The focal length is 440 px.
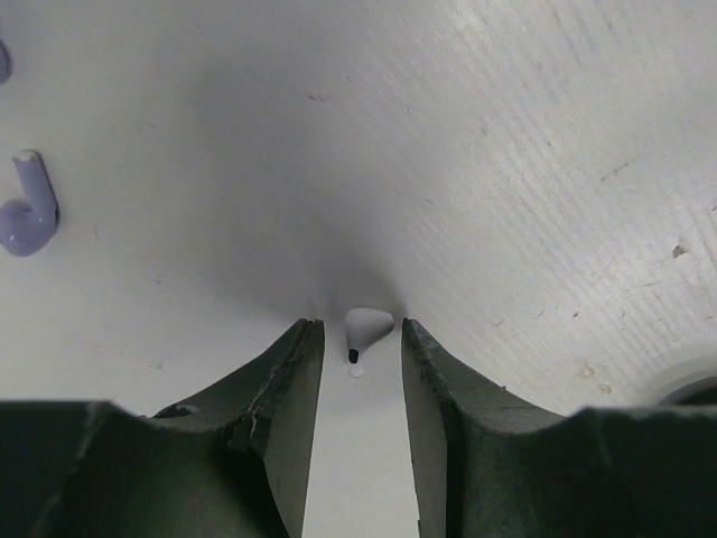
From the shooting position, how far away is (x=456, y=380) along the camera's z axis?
90mm

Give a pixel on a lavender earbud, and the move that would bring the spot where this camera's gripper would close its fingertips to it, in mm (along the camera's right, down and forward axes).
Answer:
[27,215], offset (-100, -35, -19)

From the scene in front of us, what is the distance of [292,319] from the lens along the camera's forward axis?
0.508 ft

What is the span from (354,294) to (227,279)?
0.043m

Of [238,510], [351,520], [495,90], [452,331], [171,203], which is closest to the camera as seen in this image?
[238,510]

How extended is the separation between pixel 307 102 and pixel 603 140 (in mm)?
79

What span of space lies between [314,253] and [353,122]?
1.68 inches

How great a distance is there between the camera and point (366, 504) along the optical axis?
0.219 meters

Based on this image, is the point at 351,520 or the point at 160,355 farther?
the point at 351,520

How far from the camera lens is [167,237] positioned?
138 mm

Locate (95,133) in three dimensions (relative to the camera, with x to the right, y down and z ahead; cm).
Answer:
(-7.3, -3.9, 12.1)

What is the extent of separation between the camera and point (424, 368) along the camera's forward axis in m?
0.096

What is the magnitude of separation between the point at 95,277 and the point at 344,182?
93mm

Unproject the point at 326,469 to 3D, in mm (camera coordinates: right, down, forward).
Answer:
(-15, 91, 203)

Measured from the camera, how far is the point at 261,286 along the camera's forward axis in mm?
147

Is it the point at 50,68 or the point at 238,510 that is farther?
the point at 50,68

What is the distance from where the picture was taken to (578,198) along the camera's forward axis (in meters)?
0.126

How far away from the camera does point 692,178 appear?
12.1 centimetres
